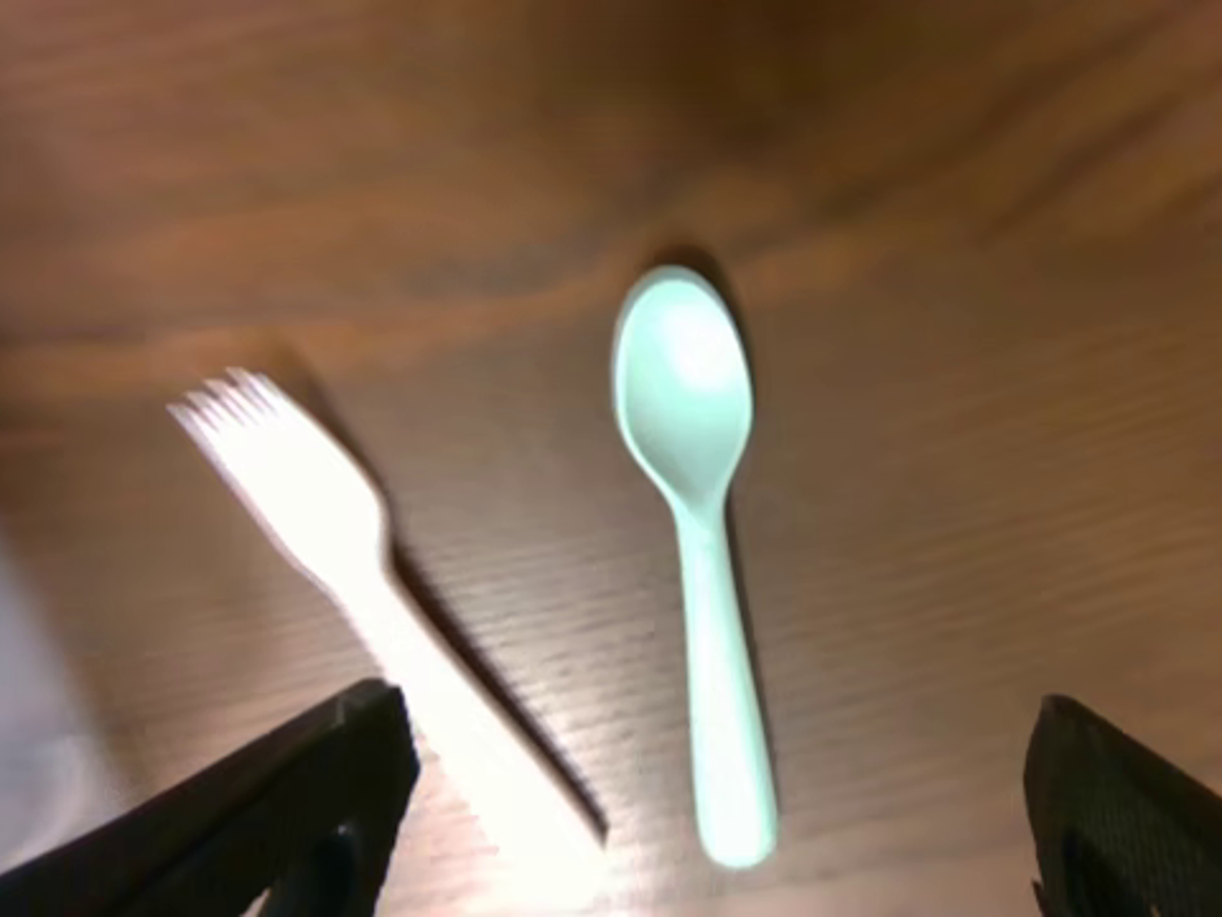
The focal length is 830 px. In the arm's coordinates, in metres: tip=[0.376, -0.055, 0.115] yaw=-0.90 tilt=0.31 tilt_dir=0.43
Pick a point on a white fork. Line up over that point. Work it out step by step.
White fork: pixel (337, 551)
Spot straight below the gripper: (673, 535)
Gap right in the image ≈ -0.084 m
Gap up in the image ≈ -0.003 m
Image right, in the arm's axes = (cos(yaw), sin(yaw)) = (cos(-0.90), sin(-0.90)) = (0.622, -0.783)
Image up, in the arm's axes = (-sin(yaw), cos(yaw)) = (0.783, 0.622)
Move = gap right × image right + gap up × image up = -0.084 × (0.622, -0.783) + (-0.003) × (0.783, 0.622) = (-0.055, 0.064) m
Goal = tip + move = (0.376, -0.055) + (-0.055, 0.064) = (0.321, 0.009) m
Length of the move = √((-0.055)² + 0.064²) = 0.084 m
Already lined up (within 0.02 m)? 0.084 ≥ 0.02, so no
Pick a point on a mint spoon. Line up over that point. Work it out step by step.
Mint spoon: pixel (696, 510)
Spot straight below the gripper: (673, 535)
Gap right in the image ≈ 0.006 m
Gap up in the image ≈ 0.007 m
Image right, in the arm's axes = (cos(yaw), sin(yaw)) = (cos(-0.90), sin(-0.90)) = (0.622, -0.783)
Image up, in the arm's axes = (-sin(yaw), cos(yaw)) = (0.783, 0.622)
Move = gap right × image right + gap up × image up = 0.006 × (0.622, -0.783) + 0.007 × (0.783, 0.622) = (0.009, 0.000) m
Goal = tip + move = (0.376, -0.055) + (0.009, 0.000) = (0.385, -0.055) m
Length of the move = √(0.009² + 0.000²) = 0.009 m
Already lined up (within 0.02 m)? 0.009 < 0.02, so yes
